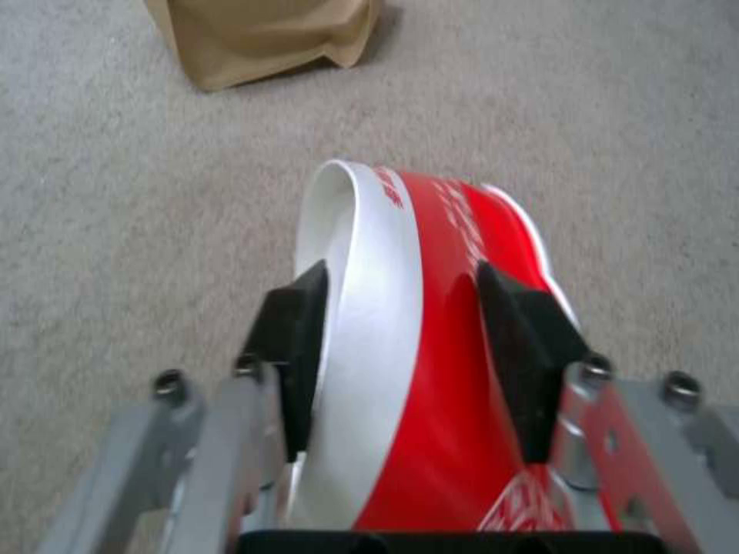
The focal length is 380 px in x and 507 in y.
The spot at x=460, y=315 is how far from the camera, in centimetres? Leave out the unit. 12.3
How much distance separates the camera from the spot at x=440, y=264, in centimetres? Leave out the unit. 12.7
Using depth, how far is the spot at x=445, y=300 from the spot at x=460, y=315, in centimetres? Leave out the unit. 0.7
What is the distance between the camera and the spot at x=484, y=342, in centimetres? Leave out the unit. 12.4
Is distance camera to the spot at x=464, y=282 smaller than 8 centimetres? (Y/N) N
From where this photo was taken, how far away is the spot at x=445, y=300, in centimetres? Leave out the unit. 12.1
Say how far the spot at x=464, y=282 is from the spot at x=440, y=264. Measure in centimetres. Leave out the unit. 1.0
